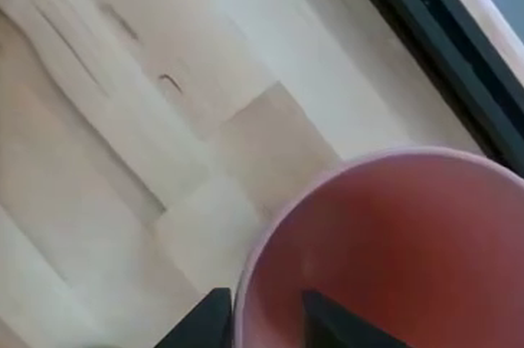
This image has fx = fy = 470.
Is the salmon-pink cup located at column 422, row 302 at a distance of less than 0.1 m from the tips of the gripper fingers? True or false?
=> true
